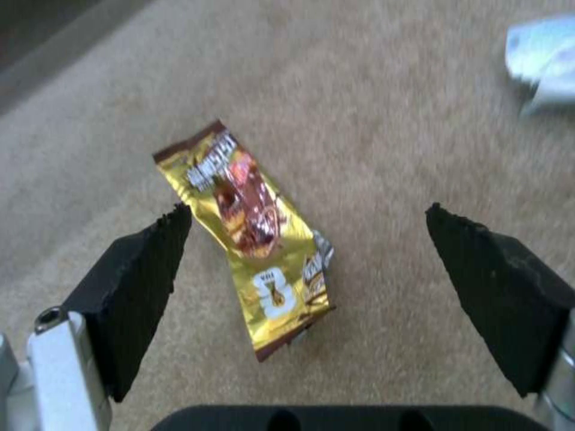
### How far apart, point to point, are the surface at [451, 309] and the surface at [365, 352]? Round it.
About 6 centimetres.

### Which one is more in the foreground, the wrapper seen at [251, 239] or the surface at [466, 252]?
The surface at [466, 252].

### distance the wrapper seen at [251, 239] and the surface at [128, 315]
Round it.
About 13 centimetres.

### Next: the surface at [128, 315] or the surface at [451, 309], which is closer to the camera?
The surface at [128, 315].

